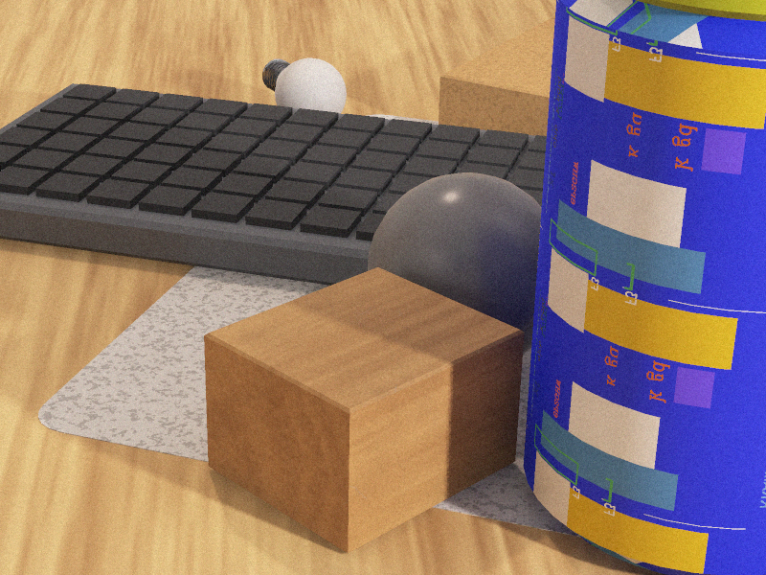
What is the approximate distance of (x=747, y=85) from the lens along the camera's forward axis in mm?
291

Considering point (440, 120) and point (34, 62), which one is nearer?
point (440, 120)

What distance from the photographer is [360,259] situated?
1.567 feet

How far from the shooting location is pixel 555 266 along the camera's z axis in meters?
0.338

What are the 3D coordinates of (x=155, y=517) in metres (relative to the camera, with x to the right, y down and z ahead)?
(-0.055, 0.056, 0.365)

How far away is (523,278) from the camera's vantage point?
40.5cm

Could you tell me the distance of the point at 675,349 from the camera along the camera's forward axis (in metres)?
0.318

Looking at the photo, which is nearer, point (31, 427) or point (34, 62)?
point (31, 427)

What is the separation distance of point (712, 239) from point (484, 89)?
30.5cm

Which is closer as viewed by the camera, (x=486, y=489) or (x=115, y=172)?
(x=486, y=489)

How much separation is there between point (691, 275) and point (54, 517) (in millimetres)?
164

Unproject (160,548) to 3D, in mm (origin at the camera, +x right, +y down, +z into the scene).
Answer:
(-52, 61, 354)

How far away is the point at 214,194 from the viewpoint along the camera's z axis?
511 millimetres

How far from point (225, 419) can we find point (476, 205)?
0.300ft

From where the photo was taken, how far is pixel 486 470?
0.382m

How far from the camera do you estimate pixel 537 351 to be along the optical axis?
35.5 centimetres

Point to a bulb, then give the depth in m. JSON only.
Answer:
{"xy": [305, 84], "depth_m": 0.604}

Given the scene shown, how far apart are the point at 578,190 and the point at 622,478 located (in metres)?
0.066
